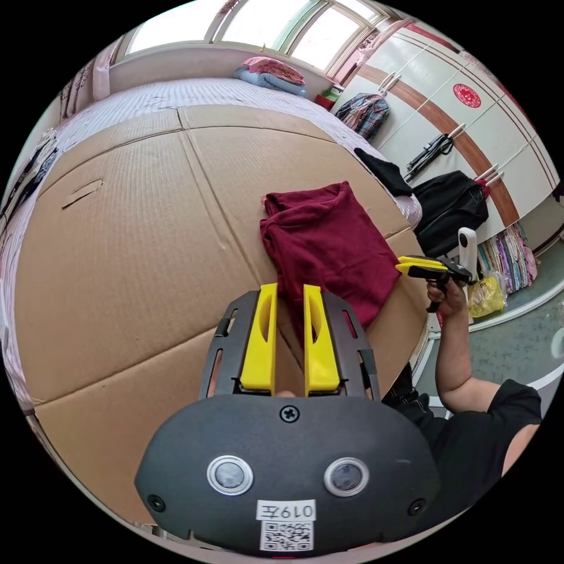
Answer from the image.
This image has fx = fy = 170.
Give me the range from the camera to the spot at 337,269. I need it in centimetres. The depth is 26.8 centimetres.
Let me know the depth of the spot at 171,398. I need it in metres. Its depth is about 0.139 metres.
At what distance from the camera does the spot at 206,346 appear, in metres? I'd say 0.178 metres.
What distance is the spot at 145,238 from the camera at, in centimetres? 18.6 centimetres from the camera.
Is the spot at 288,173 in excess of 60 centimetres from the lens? no
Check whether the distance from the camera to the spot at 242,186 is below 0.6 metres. yes
